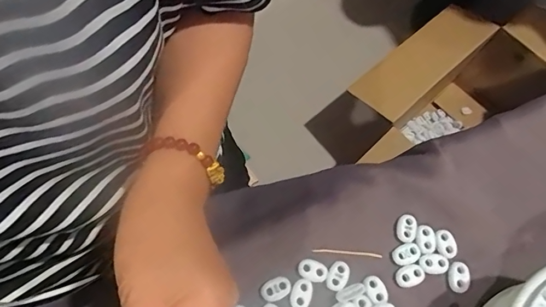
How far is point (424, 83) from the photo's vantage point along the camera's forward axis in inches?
39.08

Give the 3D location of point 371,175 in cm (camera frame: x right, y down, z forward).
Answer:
(8.3, 1.9, 34.9)

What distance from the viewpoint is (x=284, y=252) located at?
32.3 centimetres

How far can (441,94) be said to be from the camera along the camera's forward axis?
0.982 meters

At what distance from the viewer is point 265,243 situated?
330mm

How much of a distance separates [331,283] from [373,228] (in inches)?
2.21

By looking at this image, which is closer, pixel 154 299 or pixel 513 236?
pixel 154 299

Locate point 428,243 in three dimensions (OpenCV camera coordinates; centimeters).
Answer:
(12.2, 7.1, 32.5)

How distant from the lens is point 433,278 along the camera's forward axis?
31.8 centimetres

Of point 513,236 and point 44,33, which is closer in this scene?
point 44,33

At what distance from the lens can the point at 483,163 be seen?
35.8 cm

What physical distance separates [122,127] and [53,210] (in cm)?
7.7

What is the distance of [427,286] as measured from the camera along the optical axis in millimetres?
316

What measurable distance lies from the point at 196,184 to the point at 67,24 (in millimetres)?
120

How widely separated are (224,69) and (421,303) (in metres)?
0.235

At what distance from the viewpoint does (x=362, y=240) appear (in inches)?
12.79

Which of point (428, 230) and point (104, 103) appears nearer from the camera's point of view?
point (104, 103)

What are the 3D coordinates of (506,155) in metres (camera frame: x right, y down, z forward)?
(0.205, 0.002, 0.362)

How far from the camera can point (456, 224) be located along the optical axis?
0.333 meters

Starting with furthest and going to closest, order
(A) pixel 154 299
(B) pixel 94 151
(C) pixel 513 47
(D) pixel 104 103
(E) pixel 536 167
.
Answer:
1. (C) pixel 513 47
2. (E) pixel 536 167
3. (B) pixel 94 151
4. (D) pixel 104 103
5. (A) pixel 154 299

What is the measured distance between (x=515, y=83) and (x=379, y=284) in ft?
2.450

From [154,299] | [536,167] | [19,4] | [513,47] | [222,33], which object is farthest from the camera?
[513,47]

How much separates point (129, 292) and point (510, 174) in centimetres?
31.9
